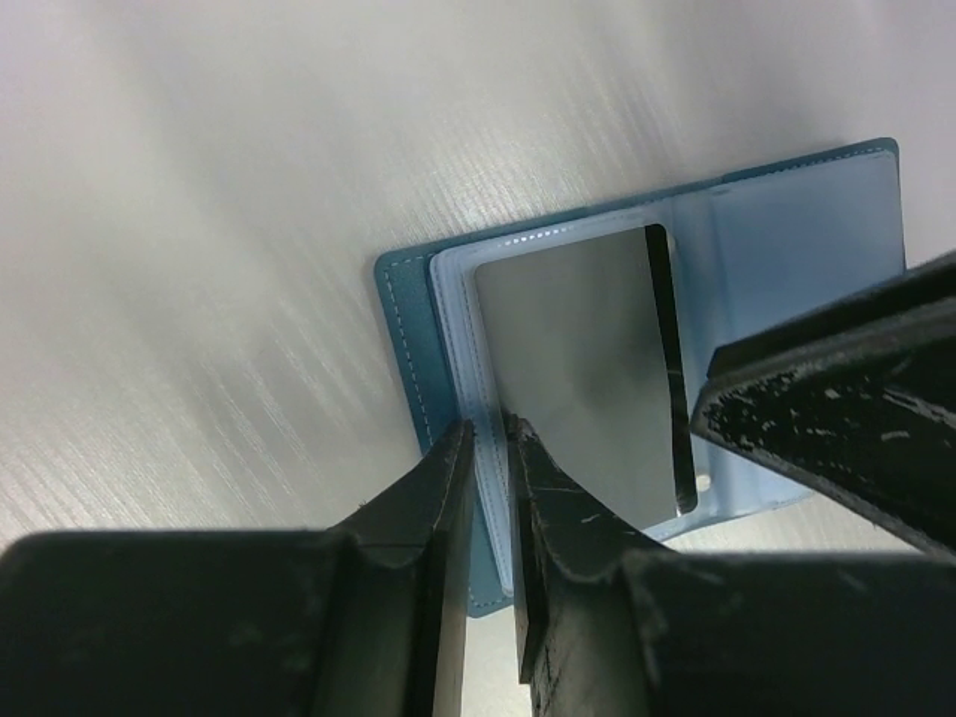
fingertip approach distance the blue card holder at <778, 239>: 48 mm.
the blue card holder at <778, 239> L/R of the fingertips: Right.
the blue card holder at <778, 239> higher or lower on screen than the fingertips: Higher.
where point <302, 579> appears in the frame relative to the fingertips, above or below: Below.
